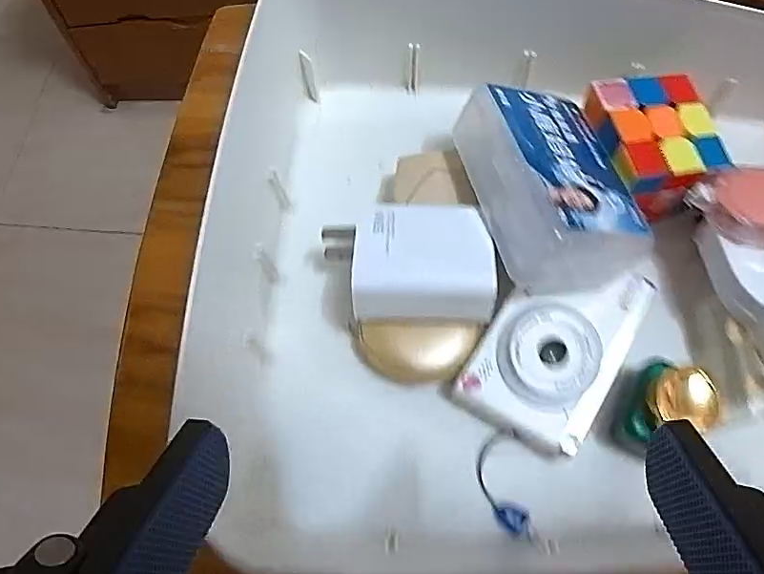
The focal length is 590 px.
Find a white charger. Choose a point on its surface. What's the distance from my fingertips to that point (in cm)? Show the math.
Where the fingertips would meet: pixel (431, 422), depth ≈ 13.1 cm
White charger: pixel (422, 262), depth ≈ 21.8 cm
Ahead = object depth − fingertip depth = 21.8 − 13.1 = 8.7 cm
Right of the fingertips ≈ -0.4 cm
Down from the fingertips ≈ -3.7 cm
Distance = √(ahead² + right² + down²) = √(8.7² + (-0.4)² + (-3.7)²) = 9.5 cm
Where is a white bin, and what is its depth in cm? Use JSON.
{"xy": [353, 481], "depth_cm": 22.8}
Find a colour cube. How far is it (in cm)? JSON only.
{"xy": [655, 128], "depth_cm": 23.6}
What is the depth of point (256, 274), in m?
0.231
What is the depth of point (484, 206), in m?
0.231
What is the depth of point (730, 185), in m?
0.226
